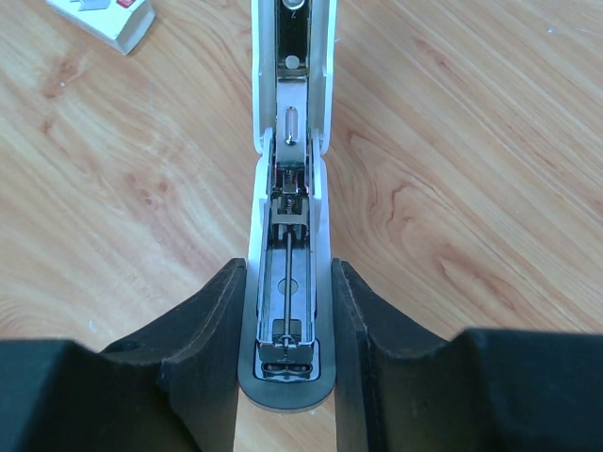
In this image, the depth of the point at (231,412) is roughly 11.3 cm.
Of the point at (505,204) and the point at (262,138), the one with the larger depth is the point at (505,204).
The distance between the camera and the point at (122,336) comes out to 21.5 cm.
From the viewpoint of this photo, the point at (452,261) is 22.2 cm away.
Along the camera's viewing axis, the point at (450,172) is 22.8 cm out.
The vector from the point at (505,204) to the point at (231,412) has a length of 18.5 cm.
